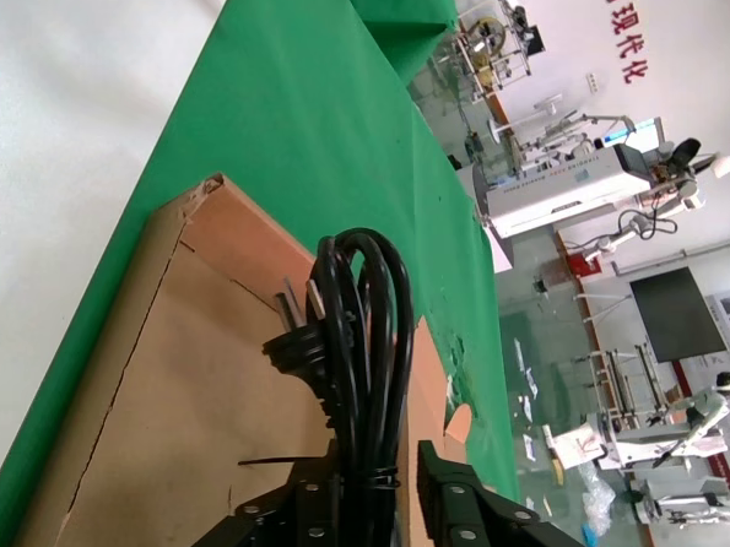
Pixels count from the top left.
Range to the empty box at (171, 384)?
Its depth is about 0.2 m.
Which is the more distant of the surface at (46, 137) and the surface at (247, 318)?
The surface at (247, 318) lies farther out.
